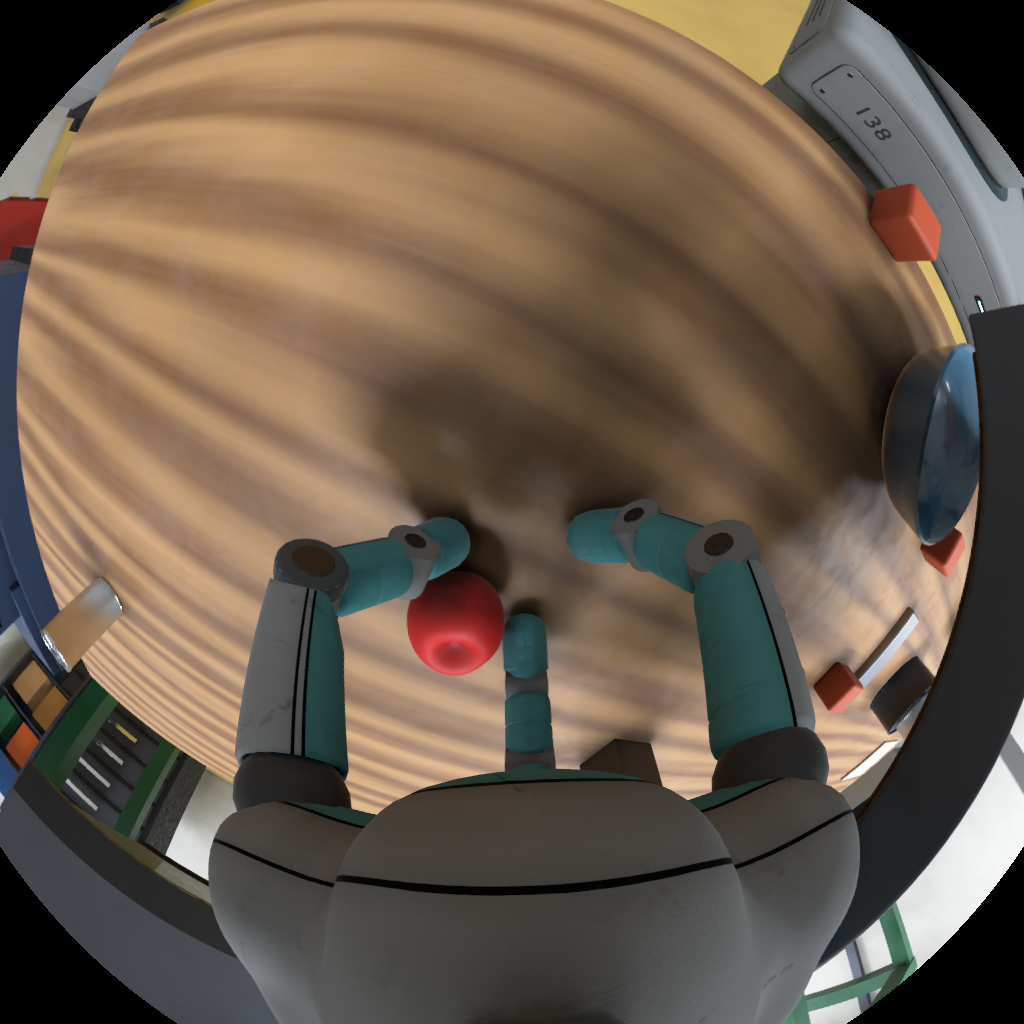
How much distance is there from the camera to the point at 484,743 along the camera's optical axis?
238 millimetres

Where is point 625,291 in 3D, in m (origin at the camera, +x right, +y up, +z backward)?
(0.044, 0.086, -0.121)

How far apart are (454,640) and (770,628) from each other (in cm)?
10.9

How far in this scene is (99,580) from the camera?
0.180 metres

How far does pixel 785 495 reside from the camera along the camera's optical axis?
157 mm

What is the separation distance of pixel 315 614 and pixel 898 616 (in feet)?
1.493

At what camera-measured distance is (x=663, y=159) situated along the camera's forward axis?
9.4 cm

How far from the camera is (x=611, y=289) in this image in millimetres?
121

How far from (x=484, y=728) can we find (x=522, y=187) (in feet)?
1.004

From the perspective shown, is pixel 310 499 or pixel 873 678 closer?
pixel 310 499

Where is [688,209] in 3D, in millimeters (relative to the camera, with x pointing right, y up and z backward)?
(73, 125, -104)

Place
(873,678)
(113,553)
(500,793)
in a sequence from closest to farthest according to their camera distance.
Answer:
1. (500,793)
2. (113,553)
3. (873,678)

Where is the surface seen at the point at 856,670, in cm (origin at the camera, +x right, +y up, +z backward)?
(35.5, -16.3, -23.5)

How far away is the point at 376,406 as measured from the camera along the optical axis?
14.0 centimetres

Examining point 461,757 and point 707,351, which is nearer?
point 707,351

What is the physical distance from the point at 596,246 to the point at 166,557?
0.307 metres

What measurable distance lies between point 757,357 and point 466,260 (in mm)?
130

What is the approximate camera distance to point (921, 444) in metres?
0.092

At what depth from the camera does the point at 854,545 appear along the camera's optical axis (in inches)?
6.74

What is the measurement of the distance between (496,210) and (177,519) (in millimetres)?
240

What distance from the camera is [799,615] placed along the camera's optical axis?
0.193 m

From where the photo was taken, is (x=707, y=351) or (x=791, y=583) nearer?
(x=707, y=351)

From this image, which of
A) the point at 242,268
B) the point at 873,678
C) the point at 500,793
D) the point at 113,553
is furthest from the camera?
the point at 873,678
